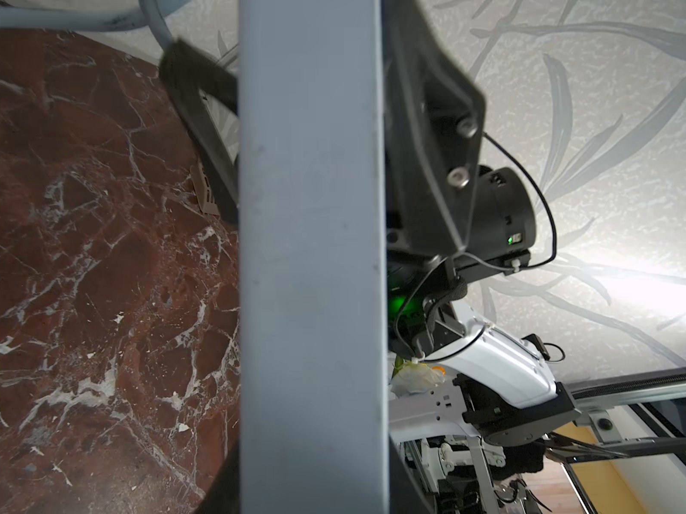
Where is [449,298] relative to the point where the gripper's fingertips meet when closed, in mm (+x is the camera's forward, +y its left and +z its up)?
(152, -95, 18)

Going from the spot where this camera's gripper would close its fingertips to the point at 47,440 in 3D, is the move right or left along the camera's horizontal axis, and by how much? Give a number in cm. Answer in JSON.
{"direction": "left", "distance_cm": 26.8}

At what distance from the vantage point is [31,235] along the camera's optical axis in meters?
0.277

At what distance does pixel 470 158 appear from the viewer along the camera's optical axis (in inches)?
4.65

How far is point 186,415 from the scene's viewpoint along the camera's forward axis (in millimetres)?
381

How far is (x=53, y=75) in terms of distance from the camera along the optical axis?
1.145 feet

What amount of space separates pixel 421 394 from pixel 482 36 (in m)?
0.663

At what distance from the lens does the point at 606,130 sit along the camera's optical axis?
0.621 metres

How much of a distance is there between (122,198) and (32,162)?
0.335 feet

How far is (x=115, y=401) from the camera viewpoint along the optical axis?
0.305 m

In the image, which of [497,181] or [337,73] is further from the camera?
[497,181]

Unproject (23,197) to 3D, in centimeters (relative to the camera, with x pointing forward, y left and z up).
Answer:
(28.1, 34.9, 6.1)

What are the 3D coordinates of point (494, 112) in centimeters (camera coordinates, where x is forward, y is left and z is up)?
(64.7, -32.0, 28.8)

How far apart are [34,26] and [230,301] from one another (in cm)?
46.1

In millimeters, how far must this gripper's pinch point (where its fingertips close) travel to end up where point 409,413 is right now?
399

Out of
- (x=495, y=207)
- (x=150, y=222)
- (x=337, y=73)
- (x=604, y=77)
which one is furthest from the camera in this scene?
(x=604, y=77)

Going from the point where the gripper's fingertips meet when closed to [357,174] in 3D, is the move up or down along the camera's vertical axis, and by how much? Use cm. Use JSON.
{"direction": "up", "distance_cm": 6.5}

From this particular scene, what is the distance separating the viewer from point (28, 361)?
248 millimetres

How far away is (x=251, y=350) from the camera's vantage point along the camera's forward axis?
57 mm

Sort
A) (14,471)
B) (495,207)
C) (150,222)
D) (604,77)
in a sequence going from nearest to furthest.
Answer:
(495,207)
(14,471)
(150,222)
(604,77)

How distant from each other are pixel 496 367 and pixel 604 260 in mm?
541

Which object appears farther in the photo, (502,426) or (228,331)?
(228,331)

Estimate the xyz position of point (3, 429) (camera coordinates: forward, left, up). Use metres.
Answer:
(0.221, 0.293, -0.140)

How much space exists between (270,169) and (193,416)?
451mm

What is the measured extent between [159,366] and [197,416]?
3.55 inches

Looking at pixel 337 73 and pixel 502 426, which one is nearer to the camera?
pixel 337 73

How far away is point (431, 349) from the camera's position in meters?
0.254
